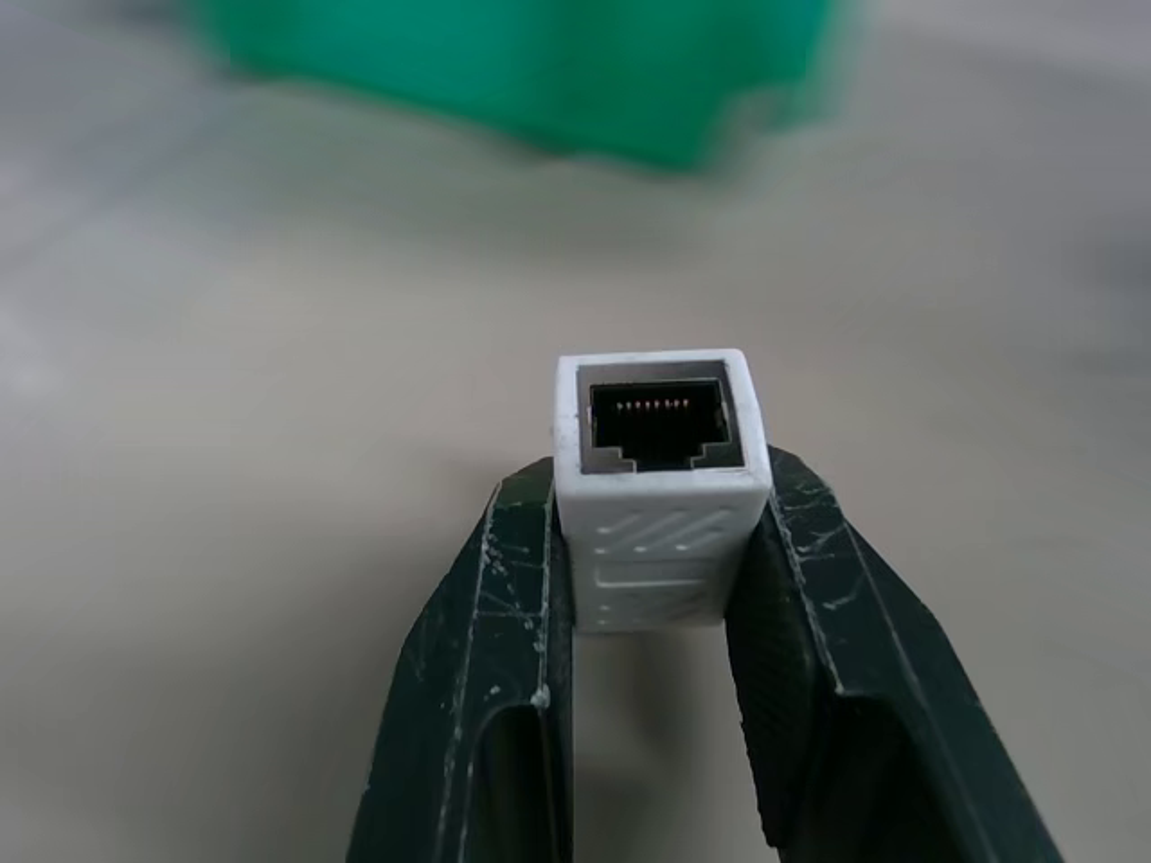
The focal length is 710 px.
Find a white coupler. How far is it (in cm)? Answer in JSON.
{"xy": [659, 473], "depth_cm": 7.1}
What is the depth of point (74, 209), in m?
0.16
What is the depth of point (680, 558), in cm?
7.8
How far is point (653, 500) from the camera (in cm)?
7.0
